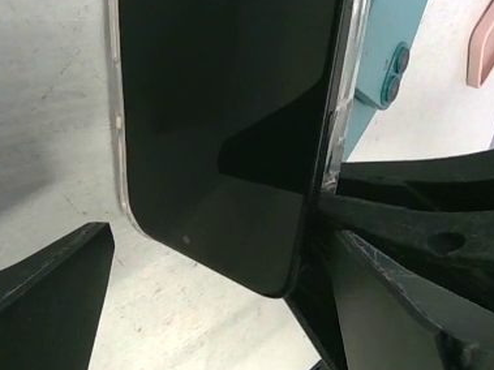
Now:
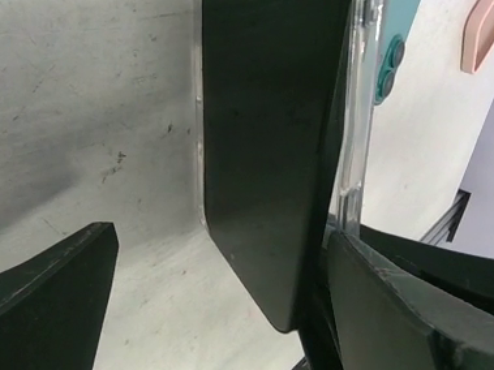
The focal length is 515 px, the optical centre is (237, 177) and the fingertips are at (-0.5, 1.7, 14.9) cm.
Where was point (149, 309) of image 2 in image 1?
[161, 298]
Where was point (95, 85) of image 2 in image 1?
[116, 71]
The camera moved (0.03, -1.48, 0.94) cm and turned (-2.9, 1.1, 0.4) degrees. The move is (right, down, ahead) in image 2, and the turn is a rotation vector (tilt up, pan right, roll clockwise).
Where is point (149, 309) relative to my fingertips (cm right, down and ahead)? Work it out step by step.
In image 1: (161, 298)
Lens distortion: small
Without the rotation = (161, 298) rotated by (2.9, -1.1, -0.4) degrees = (152, 272)
Parallax in y = 272 - 309 = -37 px
Pixels from centre = 272 - 177 = 95 px
Depth = (focal length × move down - pixels from centre × move ahead) / parallax = (515 × (-1.48) - 95 × 0.94) / (-37) = (-762.2 - 89.3) / (-37) = -851.5 / (-37) = 23.0 cm
Right of the camera = (x - centre x) × depth / focal length = (149 - 237) × 23.0 / 515 = -3.9 cm
Down from the camera = (y - centre y) × depth / focal length = (309 - 177) × 23.0 / 515 = 5.9 cm
Offset = (right, down, depth) - fingertips = (-3.9, 5.9, 23.0) - (-0.5, 1.7, 14.9) = (-3.4, 4.2, 8.1) cm
Between the fingers? no
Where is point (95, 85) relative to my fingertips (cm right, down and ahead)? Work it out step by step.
In image 1: (116, 71)
Lens distortion: small
Without the rotation = (116, 71) rotated by (2.9, -1.1, -0.4) degrees = (103, 44)
Parallax in y = 44 - 85 = -41 px
Pixels from centre = 44 - 177 = -133 px
Depth = (focal length × move down - pixels from centre × move ahead) / parallax = (515 × (-1.48) - (-133) × 0.94) / (-41) = (-762.2 - (-125.02)) / (-41) = -637.18 / (-41) = 15.5 cm
Right of the camera = (x - centre x) × depth / focal length = (95 - 237) × 15.5 / 515 = -4.3 cm
Down from the camera = (y - centre y) × depth / focal length = (85 - 177) × 15.5 / 515 = -2.8 cm
Offset = (right, down, depth) - fingertips = (-4.3, -2.8, 15.5) - (-0.5, 1.7, 14.9) = (-3.8, -4.5, 0.6) cm
Between the fingers? no
